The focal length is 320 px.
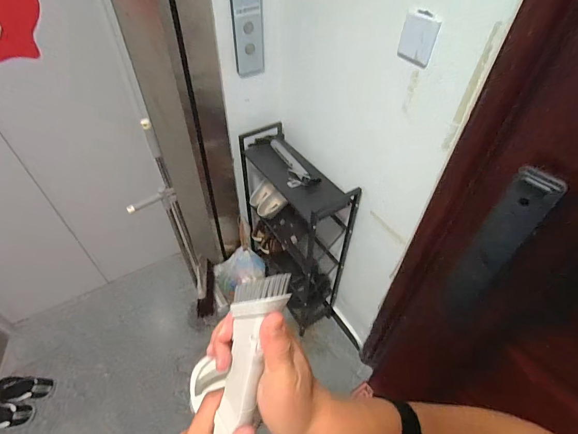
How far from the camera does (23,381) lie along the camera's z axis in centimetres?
138.1

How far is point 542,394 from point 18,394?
186.6 centimetres

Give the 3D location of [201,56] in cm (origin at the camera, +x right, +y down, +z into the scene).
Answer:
(-28.0, -51.6, 102.9)

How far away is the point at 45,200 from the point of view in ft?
4.839

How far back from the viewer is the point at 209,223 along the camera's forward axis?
5.227 feet

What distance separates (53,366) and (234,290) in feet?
2.794

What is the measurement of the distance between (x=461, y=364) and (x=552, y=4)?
0.834 metres

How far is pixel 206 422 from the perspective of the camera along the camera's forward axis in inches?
11.31

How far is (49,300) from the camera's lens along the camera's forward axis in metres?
1.615

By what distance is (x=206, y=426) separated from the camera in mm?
286

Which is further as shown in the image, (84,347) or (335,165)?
(84,347)

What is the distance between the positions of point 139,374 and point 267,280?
709 millimetres

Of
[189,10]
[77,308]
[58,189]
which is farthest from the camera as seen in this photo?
[77,308]

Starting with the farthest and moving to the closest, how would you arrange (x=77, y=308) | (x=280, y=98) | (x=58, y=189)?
(x=77, y=308) > (x=58, y=189) > (x=280, y=98)

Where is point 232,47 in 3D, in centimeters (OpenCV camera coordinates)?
(-19.1, -57.1, 107.9)

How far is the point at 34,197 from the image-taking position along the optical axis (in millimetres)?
1459

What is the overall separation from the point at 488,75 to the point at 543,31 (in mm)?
101

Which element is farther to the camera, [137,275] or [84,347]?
[137,275]

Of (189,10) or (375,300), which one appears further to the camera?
(375,300)

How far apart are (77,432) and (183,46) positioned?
1556mm

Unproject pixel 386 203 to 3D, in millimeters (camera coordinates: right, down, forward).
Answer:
(290, -39, 948)

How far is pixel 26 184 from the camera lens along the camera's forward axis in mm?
1444

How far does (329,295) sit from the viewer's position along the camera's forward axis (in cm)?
151.6
